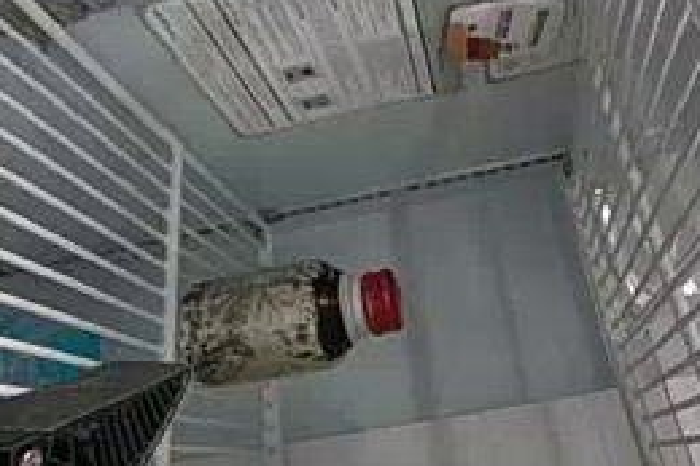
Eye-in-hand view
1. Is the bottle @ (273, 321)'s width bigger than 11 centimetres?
No.
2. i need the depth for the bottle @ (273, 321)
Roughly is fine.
33 centimetres.
